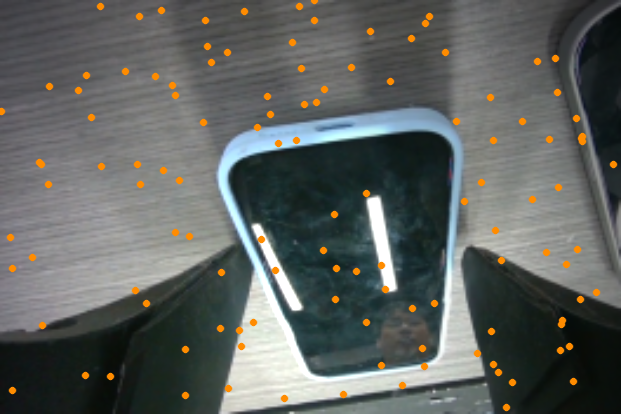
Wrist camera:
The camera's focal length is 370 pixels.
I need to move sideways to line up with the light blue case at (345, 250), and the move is 0.4 cm to the left.
